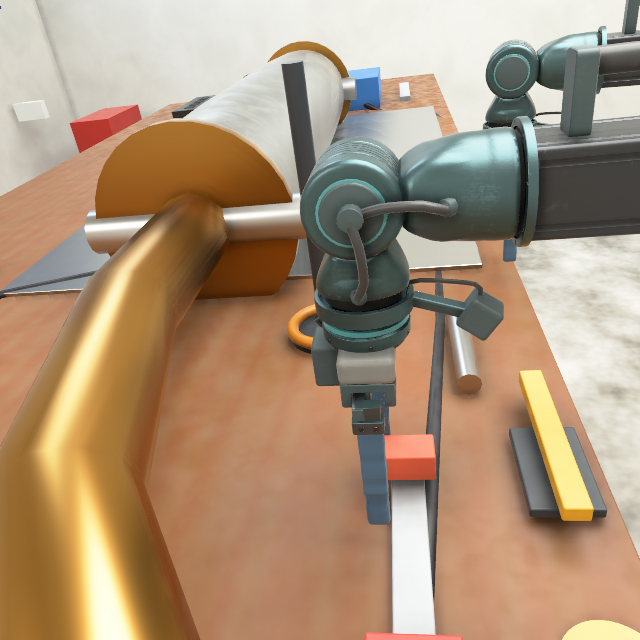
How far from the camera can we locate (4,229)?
4.459 feet

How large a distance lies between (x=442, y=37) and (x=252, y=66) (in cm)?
147.5

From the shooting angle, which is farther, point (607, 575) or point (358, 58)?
point (358, 58)

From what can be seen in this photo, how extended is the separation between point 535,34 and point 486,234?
4.510m

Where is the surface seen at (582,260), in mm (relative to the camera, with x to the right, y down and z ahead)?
(1285, -291, 2723)

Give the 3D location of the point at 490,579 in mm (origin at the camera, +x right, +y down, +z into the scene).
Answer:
(130, 198, 424)

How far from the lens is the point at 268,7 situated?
4180 millimetres

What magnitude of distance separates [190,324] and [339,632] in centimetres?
52.2

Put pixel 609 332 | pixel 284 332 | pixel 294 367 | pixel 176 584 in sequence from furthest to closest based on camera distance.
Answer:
pixel 609 332 → pixel 284 332 → pixel 294 367 → pixel 176 584

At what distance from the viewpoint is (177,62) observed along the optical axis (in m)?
4.455

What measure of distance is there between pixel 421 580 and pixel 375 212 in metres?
0.283

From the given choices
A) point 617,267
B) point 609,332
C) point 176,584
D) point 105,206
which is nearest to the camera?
point 176,584

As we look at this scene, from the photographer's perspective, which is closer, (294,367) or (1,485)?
(1,485)

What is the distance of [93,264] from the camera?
1065mm

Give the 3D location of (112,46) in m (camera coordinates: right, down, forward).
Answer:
(-1.660, -2.188, 4.449)

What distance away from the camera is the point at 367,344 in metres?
0.375

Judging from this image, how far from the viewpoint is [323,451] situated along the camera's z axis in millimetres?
565

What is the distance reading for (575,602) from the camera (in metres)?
0.401

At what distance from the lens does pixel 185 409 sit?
2.143 feet

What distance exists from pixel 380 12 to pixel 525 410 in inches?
167.73

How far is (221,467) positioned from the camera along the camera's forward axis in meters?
0.563

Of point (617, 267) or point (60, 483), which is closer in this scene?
point (60, 483)

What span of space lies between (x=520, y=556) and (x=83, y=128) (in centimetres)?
433.3
